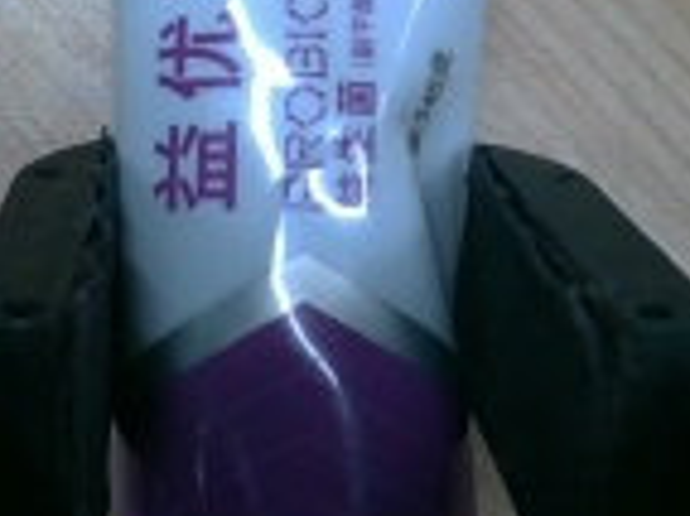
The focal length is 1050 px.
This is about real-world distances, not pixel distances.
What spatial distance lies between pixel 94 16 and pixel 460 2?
4.4 centimetres

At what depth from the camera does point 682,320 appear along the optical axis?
69mm

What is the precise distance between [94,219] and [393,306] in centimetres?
2.4

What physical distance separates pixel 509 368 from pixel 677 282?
15mm

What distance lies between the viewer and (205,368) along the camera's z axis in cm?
8.0

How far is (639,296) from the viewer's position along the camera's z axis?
0.072 m

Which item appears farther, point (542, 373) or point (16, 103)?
point (16, 103)

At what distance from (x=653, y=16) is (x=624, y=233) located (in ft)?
0.161

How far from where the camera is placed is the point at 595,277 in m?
0.073

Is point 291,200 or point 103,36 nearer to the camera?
point 291,200

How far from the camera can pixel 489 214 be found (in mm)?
86

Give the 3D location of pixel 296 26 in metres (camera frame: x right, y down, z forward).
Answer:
(-0.004, -0.019, 0.083)

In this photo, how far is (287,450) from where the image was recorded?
0.260ft

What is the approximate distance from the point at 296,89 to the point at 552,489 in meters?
0.035

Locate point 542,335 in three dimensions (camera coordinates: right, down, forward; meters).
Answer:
(0.014, 0.005, 0.078)

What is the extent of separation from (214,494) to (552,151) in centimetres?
5.8

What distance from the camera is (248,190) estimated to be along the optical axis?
81 mm

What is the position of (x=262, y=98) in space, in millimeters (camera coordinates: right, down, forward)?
(-7, -13, 82)

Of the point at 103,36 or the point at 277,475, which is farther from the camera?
the point at 103,36

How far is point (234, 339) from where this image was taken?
8.0cm

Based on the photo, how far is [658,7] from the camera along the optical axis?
4.70 inches
